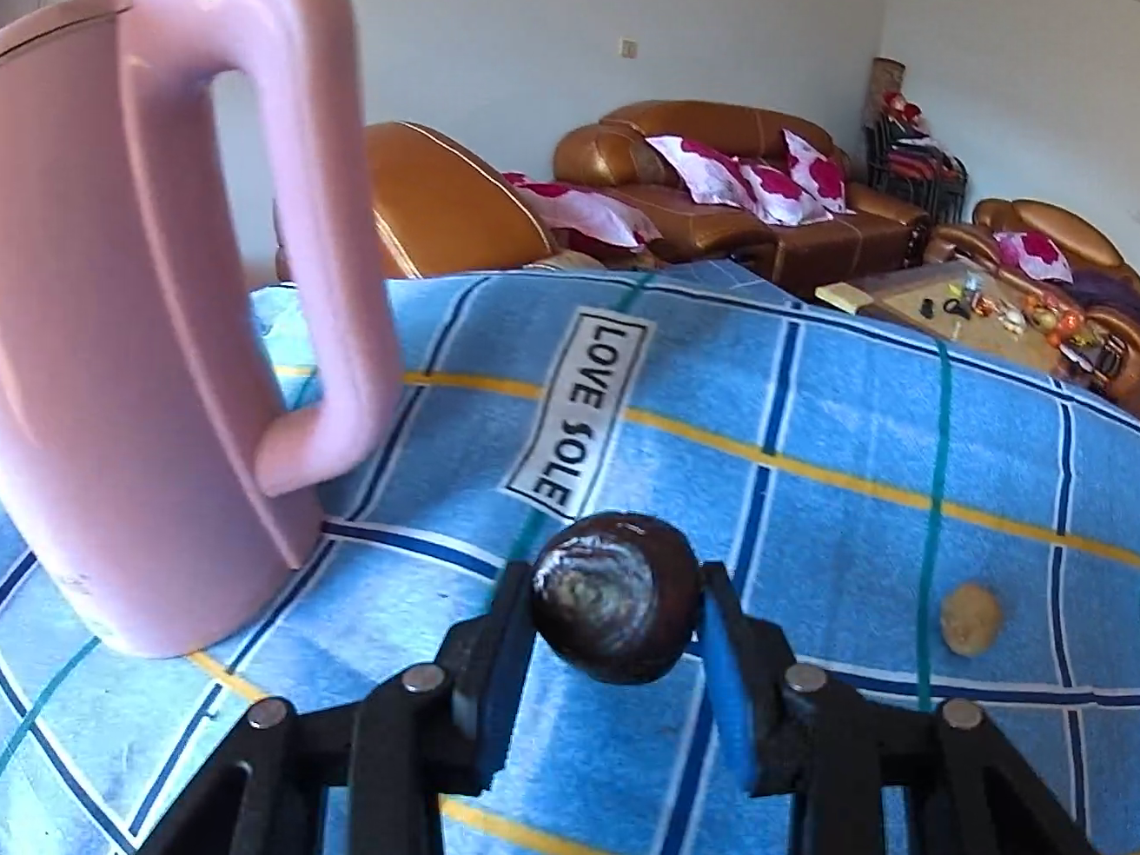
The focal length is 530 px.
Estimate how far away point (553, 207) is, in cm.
115.0
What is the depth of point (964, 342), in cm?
117.8
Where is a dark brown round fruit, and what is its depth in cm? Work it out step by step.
Position in the image: (618, 599)
Opposite edges: (544, 546), (691, 639)
Span in the image = √((691 − 544)² + (639 − 546)²) = 174 px
Physical span ≈ 3.6 cm
Distance from the camera = focal length × physical span ÷ span in the image = 530 × 3.6 ÷ 174 = 11.0 cm
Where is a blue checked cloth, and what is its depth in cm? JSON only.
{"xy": [848, 440], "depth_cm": 20.8}
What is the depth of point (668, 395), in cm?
21.7
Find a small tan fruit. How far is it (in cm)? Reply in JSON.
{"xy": [971, 619], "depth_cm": 15.3}
